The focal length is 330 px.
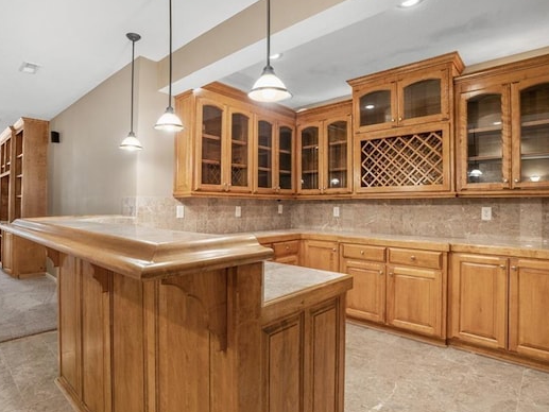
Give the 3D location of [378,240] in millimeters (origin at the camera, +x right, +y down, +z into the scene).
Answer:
(1000, 336, 3211)

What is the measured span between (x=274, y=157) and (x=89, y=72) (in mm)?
2261

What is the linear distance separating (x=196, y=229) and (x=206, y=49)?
1844 millimetres

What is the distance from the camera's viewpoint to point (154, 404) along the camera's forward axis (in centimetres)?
123

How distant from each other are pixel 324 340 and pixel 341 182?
287cm

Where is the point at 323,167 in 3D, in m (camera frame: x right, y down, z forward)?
(0.60, -0.48, 4.10)

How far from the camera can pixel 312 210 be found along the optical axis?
4.59 m

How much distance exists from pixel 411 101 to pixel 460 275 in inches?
66.6

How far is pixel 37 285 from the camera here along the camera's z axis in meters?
4.60

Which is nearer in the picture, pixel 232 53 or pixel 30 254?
pixel 232 53

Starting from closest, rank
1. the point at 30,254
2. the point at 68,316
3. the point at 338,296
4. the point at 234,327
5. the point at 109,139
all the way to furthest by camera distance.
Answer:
the point at 234,327 < the point at 338,296 < the point at 68,316 < the point at 109,139 < the point at 30,254

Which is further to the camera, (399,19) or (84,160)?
(84,160)

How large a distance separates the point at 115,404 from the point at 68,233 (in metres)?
0.89

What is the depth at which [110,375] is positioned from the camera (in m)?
1.48

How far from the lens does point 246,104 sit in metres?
3.71

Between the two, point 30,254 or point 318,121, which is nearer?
point 318,121

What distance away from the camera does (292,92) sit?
13.5 ft

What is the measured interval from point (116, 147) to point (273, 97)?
232cm

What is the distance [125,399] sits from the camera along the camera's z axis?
139 cm

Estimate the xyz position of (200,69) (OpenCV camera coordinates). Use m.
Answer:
(-0.64, -1.16, 2.78)

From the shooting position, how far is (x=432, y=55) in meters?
3.17

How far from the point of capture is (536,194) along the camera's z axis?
274 cm

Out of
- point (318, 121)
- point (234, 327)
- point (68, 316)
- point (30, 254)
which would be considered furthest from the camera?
point (30, 254)
